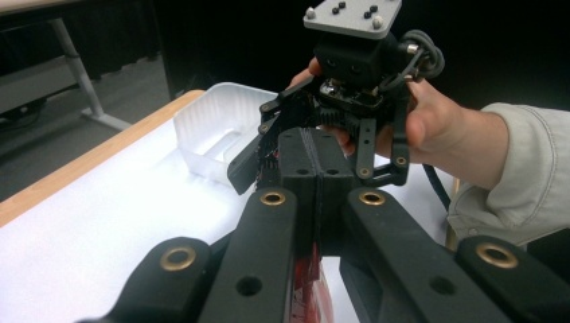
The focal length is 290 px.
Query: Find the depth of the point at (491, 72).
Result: The depth is 74 cm.
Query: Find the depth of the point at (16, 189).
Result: The depth is 134 cm.
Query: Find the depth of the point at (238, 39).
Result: The depth is 127 cm.
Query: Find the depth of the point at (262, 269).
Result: The depth is 5 cm.
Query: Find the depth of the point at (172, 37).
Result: The depth is 137 cm.
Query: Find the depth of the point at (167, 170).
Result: The depth is 46 cm.
